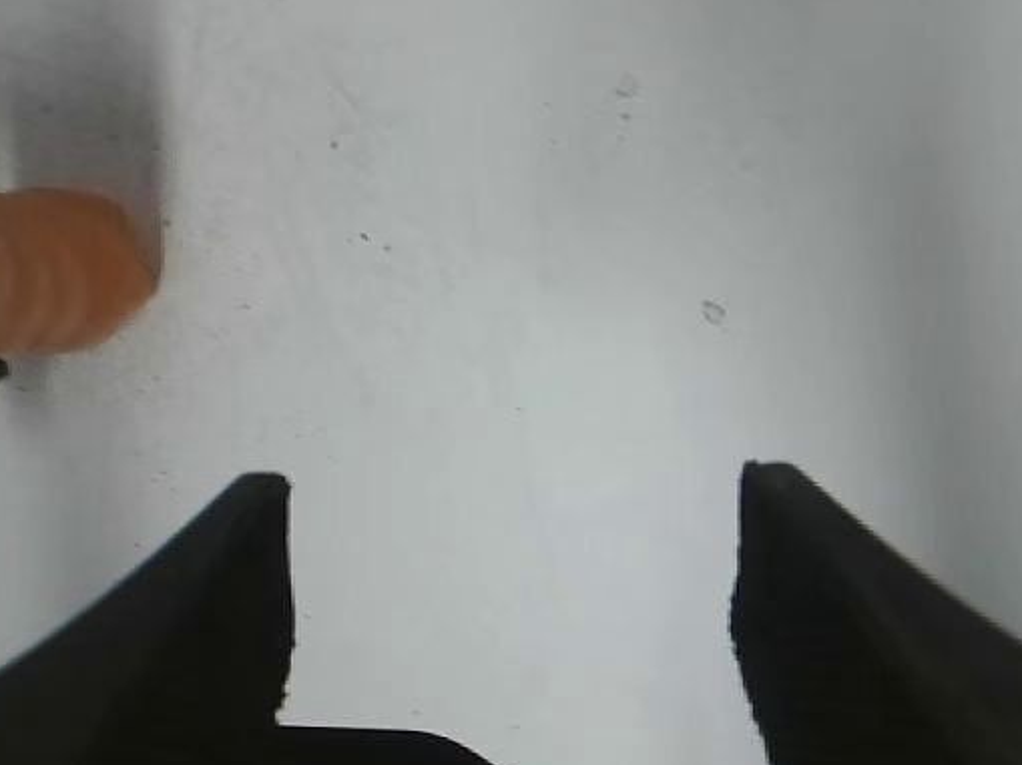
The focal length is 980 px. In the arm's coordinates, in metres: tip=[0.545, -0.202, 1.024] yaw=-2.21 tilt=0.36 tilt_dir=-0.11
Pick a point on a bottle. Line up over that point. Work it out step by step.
Bottle: pixel (35, 270)
Spot straight below the gripper: (623, 329)
Offset right in the picture ≈ -0.176 m
Offset up in the picture ≈ 0.024 m
Picture right, in the arm's axes = (cos(yaw), sin(yaw)) = (cos(-2.21), sin(-2.21)) = (-0.597, -0.803)
Picture up, in the arm's axes = (-sin(yaw), cos(yaw)) = (0.803, -0.597)
Move = offset right × picture right + offset up × picture up = -0.176 × (-0.597, -0.803) + 0.024 × (0.803, -0.597) = (0.124, 0.127) m
New position = tip + move = (0.545, -0.202) + (0.124, 0.127) = (0.669, -0.075) m
Length of the move = √(0.124² + 0.127²) = 0.177 m
Lined up before the move (within 0.02 m)? 0.177 ≥ 0.02, so no
